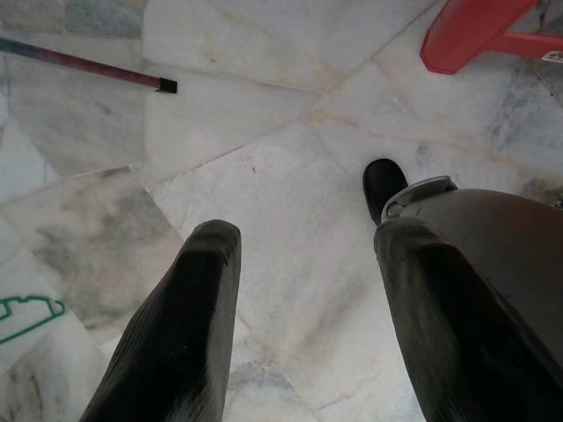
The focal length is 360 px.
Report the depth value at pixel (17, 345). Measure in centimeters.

78.9 cm

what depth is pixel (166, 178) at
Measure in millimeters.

670 mm

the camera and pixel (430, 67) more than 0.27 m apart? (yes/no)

yes

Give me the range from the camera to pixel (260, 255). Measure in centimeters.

65.8 cm

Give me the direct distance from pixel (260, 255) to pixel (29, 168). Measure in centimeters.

51.1 cm

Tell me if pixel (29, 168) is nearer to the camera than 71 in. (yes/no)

yes

